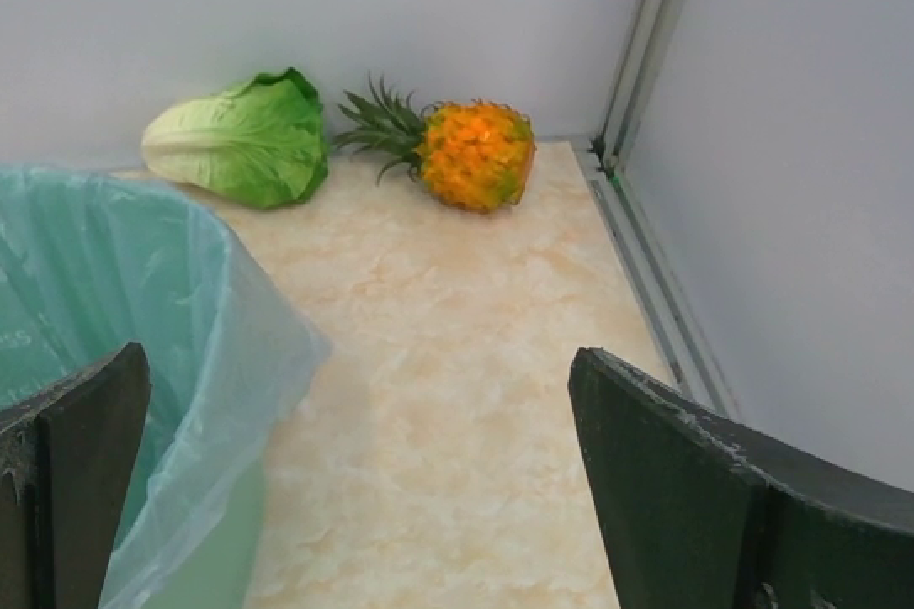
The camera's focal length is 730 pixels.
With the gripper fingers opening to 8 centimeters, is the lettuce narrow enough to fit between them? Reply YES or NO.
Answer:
NO
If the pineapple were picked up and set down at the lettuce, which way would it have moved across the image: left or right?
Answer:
Left
